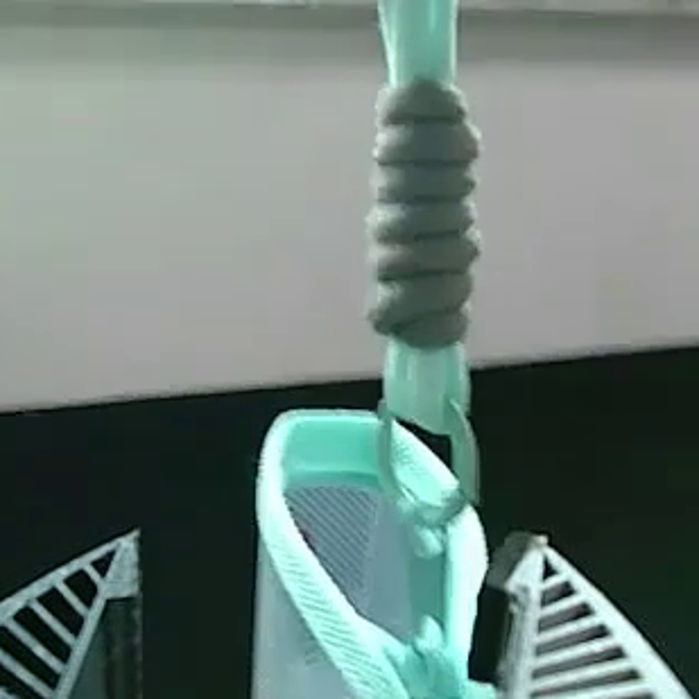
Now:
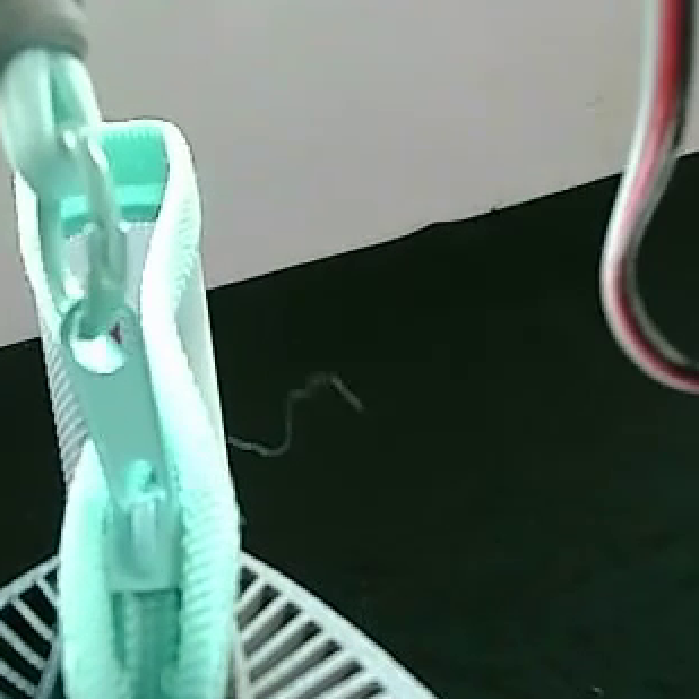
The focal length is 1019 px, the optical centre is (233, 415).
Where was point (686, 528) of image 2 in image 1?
hidden
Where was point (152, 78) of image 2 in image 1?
[203, 181]
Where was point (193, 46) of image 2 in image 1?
[247, 158]
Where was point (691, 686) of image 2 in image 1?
out of view
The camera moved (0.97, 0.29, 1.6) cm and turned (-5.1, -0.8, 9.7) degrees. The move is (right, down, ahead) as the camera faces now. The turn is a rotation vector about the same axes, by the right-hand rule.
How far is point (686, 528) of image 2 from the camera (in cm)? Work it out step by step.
Match in image 1: hidden, so can't triangulate
Estimated depth ≈ 46.2 cm
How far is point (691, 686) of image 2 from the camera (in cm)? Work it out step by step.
Match in image 1: out of view, so can't triangulate
Estimated depth ≈ 39.3 cm
